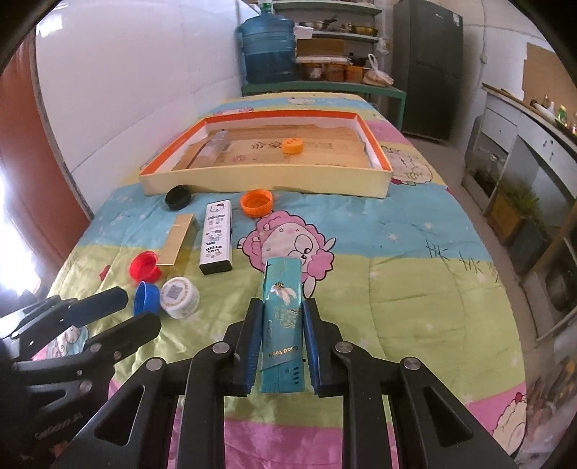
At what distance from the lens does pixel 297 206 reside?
0.212 metres

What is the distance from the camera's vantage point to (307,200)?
0.708 feet

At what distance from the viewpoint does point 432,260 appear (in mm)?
161

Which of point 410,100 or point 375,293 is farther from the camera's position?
point 410,100

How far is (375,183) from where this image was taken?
204mm

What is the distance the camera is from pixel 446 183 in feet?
3.824

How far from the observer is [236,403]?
0.338 ft

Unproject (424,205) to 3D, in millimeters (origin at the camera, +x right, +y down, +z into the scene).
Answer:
(156, -46, 209)

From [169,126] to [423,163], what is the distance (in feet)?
1.717

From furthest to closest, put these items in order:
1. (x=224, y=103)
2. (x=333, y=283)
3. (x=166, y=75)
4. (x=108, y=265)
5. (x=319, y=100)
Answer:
(x=224, y=103), (x=319, y=100), (x=166, y=75), (x=108, y=265), (x=333, y=283)

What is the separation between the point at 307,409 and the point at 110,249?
0.243 meters

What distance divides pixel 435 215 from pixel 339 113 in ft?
0.851

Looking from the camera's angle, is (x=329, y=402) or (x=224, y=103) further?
(x=224, y=103)

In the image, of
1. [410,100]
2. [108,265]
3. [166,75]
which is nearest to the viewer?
[108,265]

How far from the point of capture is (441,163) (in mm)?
1353

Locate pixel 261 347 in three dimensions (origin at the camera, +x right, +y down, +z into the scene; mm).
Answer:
(-13, 55, 113)

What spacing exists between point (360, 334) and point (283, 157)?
234mm

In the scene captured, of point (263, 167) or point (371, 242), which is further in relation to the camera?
point (263, 167)

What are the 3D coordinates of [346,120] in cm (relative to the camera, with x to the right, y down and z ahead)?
(11.2, -23.1, 34.8)

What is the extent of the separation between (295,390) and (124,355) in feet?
0.313

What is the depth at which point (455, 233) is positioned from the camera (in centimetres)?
17.9

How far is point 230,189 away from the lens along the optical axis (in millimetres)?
234

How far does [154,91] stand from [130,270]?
42.0 cm
